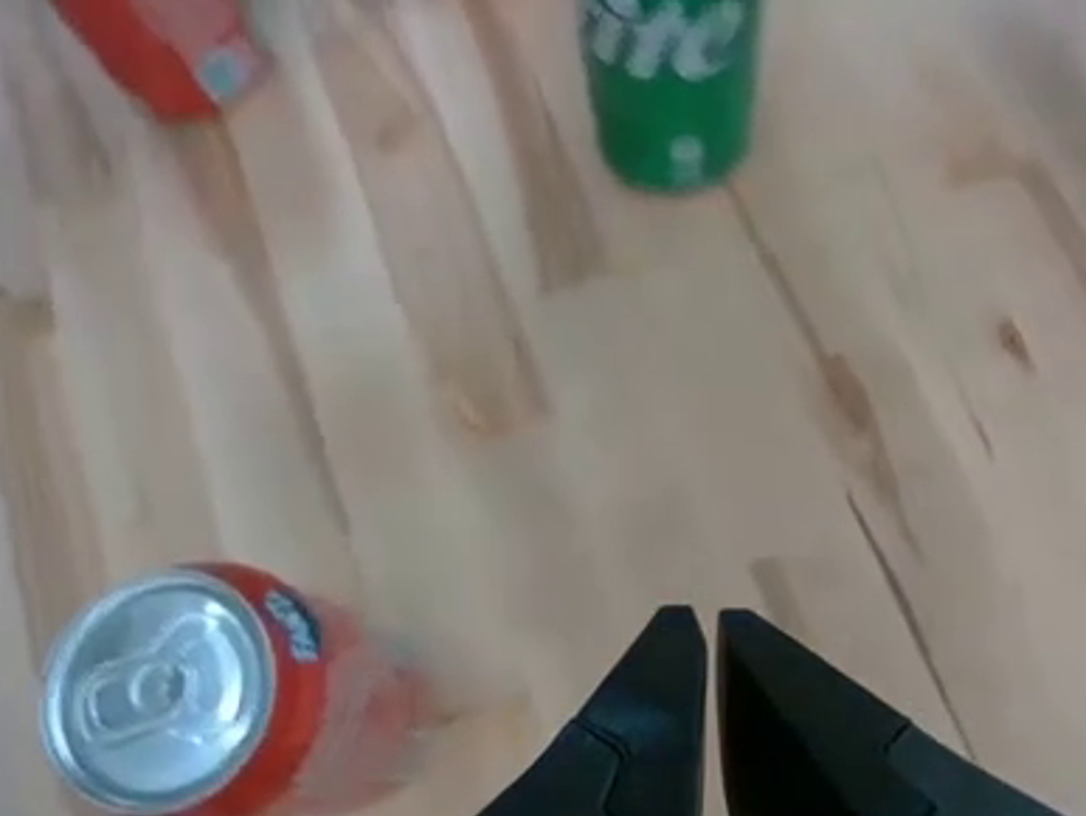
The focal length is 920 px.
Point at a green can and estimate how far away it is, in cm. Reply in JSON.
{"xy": [668, 80], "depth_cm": 30.3}
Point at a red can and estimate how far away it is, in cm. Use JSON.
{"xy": [170, 699], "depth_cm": 20.4}
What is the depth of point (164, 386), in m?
0.361
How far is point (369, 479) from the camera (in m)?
0.345
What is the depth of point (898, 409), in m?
0.343
